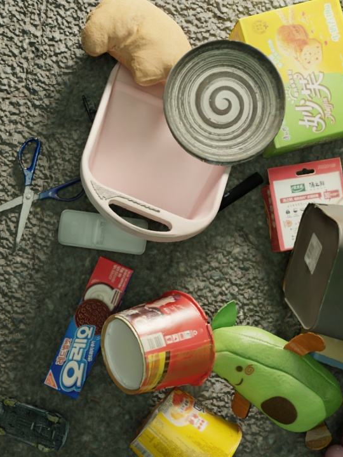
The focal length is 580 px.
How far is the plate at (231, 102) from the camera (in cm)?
83.9
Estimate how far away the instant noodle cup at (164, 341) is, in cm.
80.7
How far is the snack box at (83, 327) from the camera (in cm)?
86.4
